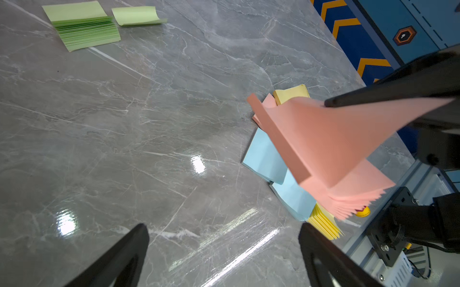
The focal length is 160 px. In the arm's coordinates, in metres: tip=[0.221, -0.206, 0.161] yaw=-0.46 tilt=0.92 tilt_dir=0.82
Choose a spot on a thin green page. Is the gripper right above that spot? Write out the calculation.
Thin green page: at (141, 15)
Going straight down, the gripper lands at: (187, 220)
Gap right in the picture ≈ -0.114 m
Gap up in the picture ≈ 0.325 m
Picture right, in the arm's axes = (cos(yaw), sin(yaw)) = (cos(-0.46), sin(-0.46)) = (0.896, -0.444)
Picture up, in the arm's axes = (-sin(yaw), cos(yaw)) = (0.444, 0.896)
Move = gap right × picture right + gap up × picture up = -0.114 × (0.896, -0.444) + 0.325 × (0.444, 0.896) = (0.042, 0.342) m
Goal = tip + move = (0.221, -0.206) + (0.042, 0.342) = (0.263, 0.136) m
Distance to move = √(0.042² + 0.342²) = 0.345 m
Lined up (within 0.02 m)? 0.345 ≥ 0.02, so no
